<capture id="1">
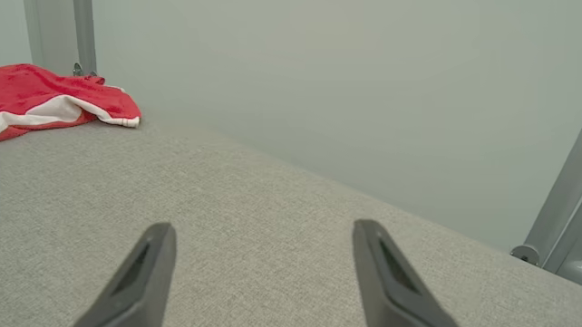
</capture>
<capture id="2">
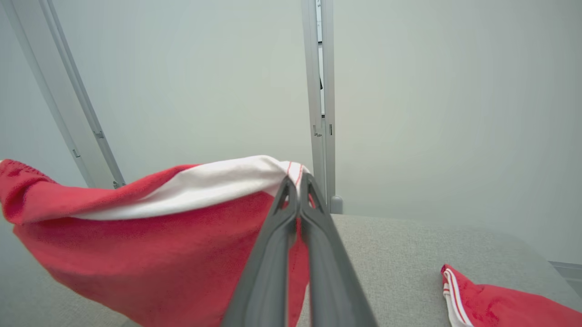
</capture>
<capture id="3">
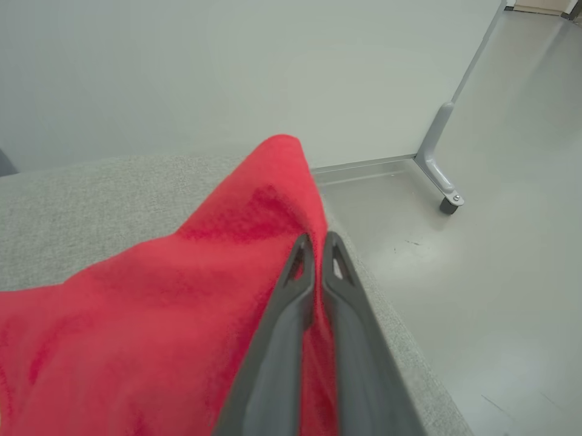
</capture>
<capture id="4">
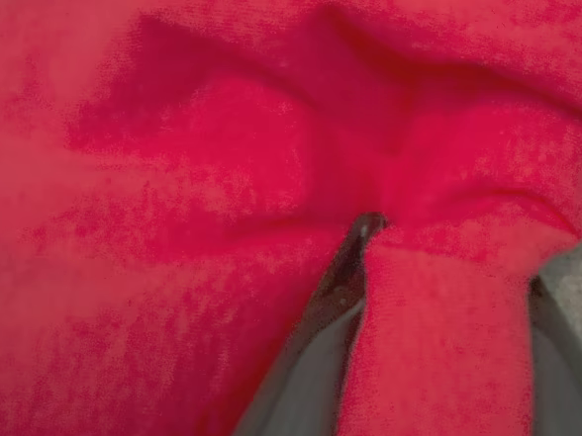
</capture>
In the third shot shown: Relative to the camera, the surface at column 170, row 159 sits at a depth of 318 mm.
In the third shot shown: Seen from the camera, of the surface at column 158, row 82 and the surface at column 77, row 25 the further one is the surface at column 158, row 82.
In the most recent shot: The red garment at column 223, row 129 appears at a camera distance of 98 mm.
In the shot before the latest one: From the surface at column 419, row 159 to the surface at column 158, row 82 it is 693 mm.
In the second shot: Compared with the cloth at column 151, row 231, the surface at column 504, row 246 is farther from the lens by 250 mm.
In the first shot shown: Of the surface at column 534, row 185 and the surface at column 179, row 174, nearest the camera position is the surface at column 179, row 174.
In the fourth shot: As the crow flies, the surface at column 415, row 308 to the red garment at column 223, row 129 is 51 mm.
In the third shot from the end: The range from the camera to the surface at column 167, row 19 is 699 mm.
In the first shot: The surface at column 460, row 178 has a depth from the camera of 668 mm.
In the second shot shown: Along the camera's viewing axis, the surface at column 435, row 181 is 666 mm out.
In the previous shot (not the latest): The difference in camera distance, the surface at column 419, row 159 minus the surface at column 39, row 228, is 618 mm.
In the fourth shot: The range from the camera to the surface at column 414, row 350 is 67 mm.
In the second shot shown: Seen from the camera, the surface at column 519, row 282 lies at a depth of 315 mm.
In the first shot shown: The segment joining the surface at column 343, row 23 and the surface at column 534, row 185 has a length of 350 mm.
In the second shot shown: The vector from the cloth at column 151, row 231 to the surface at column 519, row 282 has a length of 486 mm.
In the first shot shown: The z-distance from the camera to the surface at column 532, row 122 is 602 mm.
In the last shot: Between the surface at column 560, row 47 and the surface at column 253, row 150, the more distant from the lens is the surface at column 253, row 150.
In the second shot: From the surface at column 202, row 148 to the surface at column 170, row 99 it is 212 mm.
